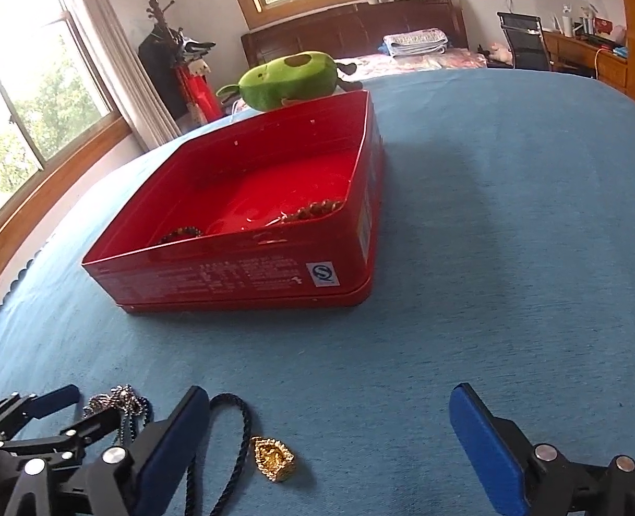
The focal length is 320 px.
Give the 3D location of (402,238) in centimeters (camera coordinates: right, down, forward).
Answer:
(6.0, -1.5, 22.5)

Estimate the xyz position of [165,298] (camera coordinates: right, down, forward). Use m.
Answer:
(-0.120, 0.029, 0.232)

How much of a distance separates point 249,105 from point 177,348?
1.620 feet

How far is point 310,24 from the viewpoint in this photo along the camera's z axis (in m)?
2.09

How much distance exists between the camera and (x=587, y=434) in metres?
0.09

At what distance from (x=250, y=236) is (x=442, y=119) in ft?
1.02

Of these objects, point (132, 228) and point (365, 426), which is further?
point (132, 228)

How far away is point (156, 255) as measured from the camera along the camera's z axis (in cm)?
19.6

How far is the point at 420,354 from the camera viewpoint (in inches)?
6.25

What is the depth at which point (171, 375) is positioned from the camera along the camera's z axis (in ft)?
0.65

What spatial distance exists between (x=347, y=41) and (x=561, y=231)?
2619 millimetres

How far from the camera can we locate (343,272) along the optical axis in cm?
17.8

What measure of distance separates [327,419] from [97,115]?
2.31 meters

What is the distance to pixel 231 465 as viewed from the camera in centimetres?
14.2

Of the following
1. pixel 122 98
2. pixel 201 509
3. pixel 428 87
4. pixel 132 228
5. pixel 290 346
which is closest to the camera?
pixel 201 509

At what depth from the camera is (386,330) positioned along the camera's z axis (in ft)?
0.58

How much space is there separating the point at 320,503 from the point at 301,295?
0.395ft

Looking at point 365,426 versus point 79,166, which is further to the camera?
point 79,166

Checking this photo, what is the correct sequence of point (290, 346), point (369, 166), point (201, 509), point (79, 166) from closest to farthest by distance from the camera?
point (201, 509) → point (290, 346) → point (369, 166) → point (79, 166)

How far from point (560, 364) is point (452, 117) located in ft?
1.08

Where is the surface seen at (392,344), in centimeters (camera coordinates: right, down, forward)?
(4.1, 4.7, 16.9)

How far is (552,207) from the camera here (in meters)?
0.20
